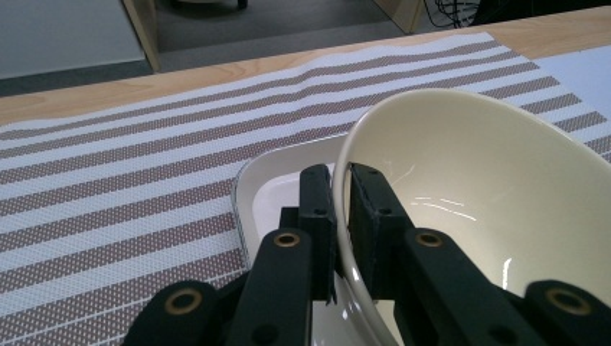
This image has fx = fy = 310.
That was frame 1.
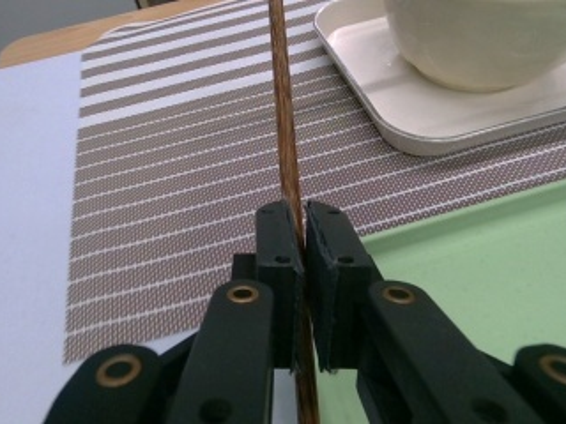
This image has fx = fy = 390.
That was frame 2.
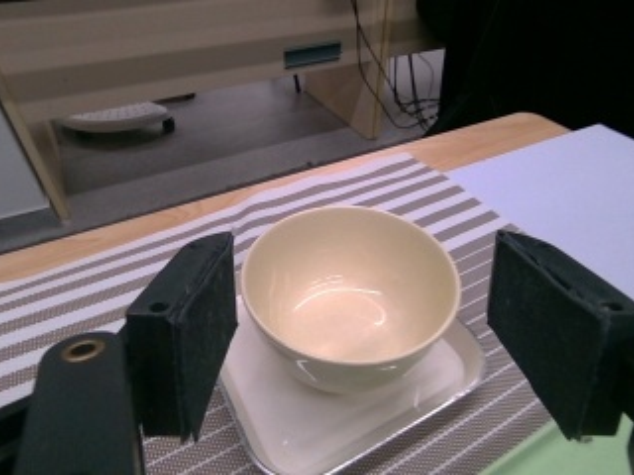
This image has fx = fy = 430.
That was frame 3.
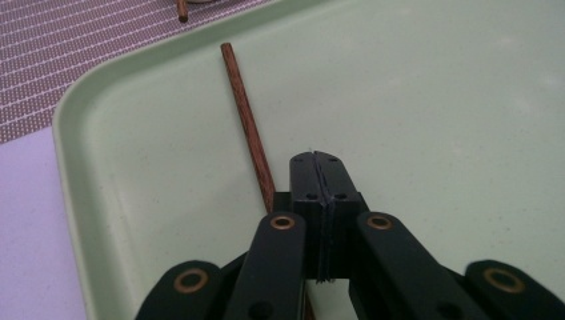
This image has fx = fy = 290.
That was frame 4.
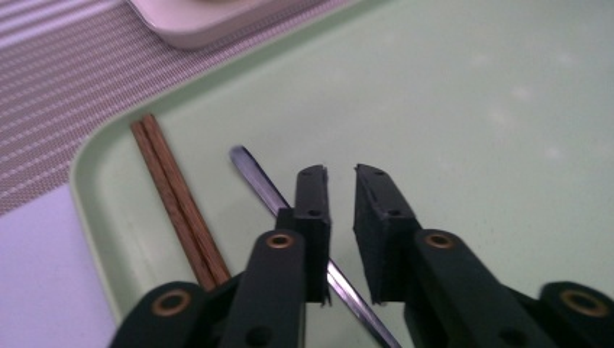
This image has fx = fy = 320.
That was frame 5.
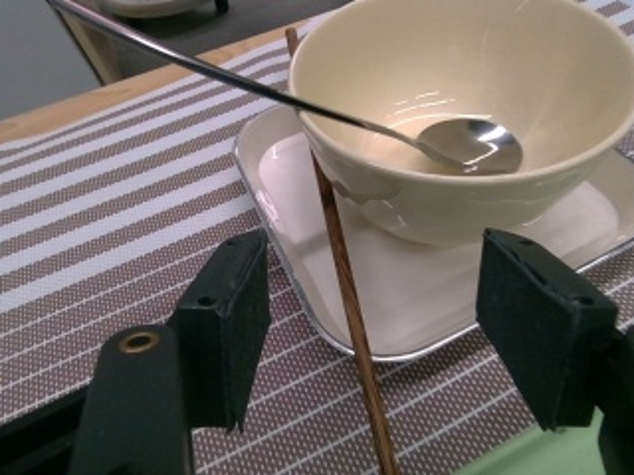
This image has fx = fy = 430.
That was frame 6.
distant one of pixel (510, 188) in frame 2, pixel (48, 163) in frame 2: pixel (48, 163) in frame 2
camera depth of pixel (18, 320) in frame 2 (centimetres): 16
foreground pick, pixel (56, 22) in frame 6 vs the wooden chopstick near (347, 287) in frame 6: wooden chopstick near (347, 287) in frame 6
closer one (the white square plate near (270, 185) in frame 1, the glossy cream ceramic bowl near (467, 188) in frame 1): glossy cream ceramic bowl
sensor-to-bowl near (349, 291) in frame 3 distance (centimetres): 30
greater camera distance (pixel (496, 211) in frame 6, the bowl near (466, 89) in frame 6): bowl near (466, 89) in frame 6
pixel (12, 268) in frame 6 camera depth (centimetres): 21
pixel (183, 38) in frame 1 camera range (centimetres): 137
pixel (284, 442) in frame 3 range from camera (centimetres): 23
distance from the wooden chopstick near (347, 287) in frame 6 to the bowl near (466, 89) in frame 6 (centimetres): 12
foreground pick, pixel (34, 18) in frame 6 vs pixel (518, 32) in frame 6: pixel (518, 32) in frame 6
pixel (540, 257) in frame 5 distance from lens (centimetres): 13
